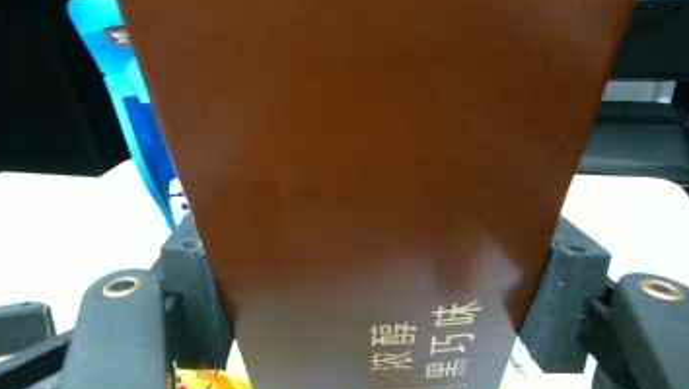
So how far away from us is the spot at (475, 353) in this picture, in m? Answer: 0.089 m.
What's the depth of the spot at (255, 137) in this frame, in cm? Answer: 5.6 cm.
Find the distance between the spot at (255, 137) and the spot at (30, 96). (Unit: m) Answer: 1.560 m.
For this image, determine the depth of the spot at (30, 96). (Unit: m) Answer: 1.250 m.
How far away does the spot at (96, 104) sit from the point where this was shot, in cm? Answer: 141.1 cm.
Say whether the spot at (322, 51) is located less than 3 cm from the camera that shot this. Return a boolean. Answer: False
